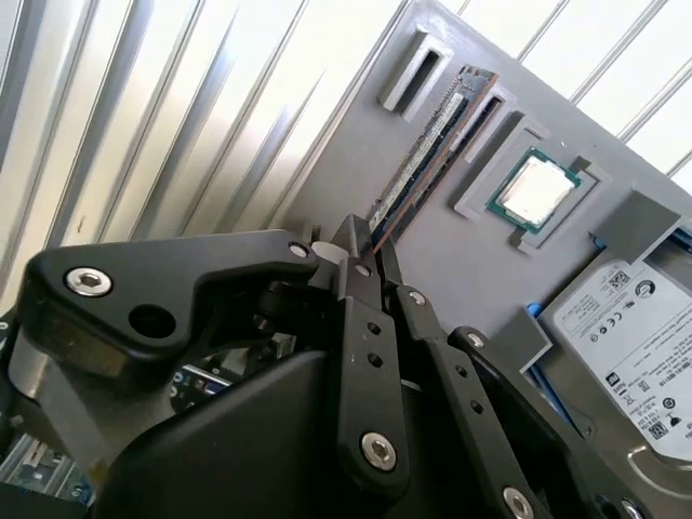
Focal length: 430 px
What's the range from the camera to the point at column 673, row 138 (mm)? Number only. 233
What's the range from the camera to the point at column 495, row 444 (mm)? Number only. 74
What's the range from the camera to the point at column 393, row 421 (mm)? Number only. 70
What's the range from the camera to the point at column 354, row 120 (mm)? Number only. 218
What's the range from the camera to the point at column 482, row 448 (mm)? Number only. 71
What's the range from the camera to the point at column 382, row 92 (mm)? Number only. 209
